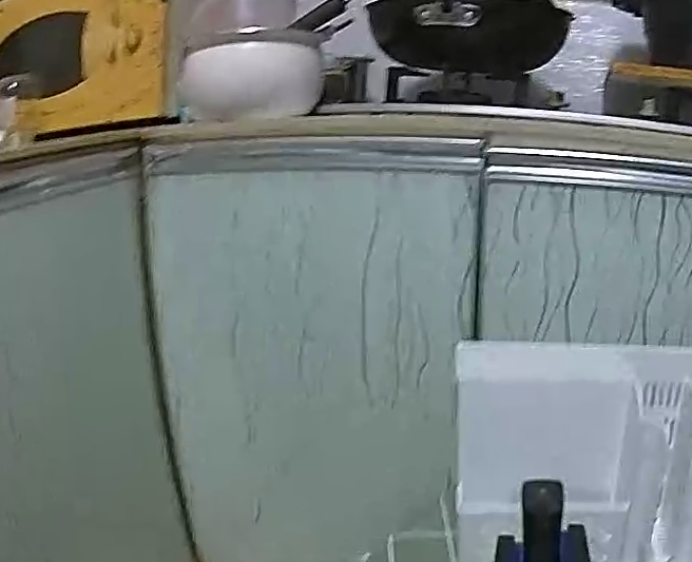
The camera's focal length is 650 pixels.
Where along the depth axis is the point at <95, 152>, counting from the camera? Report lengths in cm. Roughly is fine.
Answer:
77 cm, roughly.
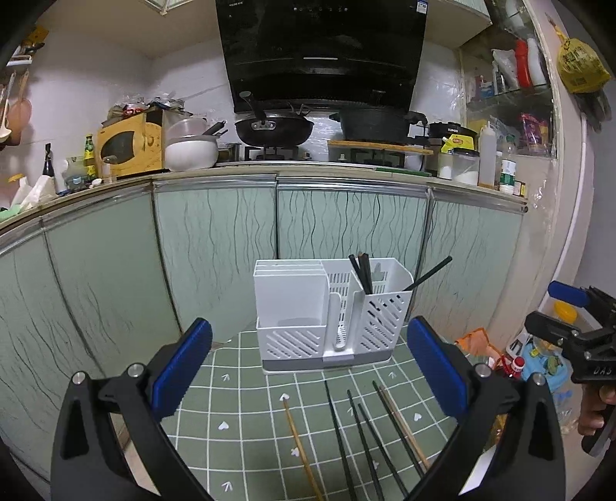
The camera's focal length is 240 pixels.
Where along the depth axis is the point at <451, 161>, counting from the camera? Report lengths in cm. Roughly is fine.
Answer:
66 cm, roughly.
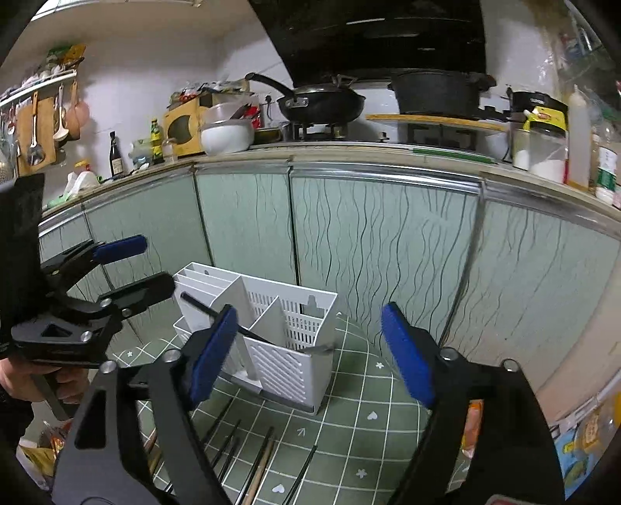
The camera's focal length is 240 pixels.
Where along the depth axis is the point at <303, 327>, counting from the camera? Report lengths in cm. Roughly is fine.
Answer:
31 cm, roughly.
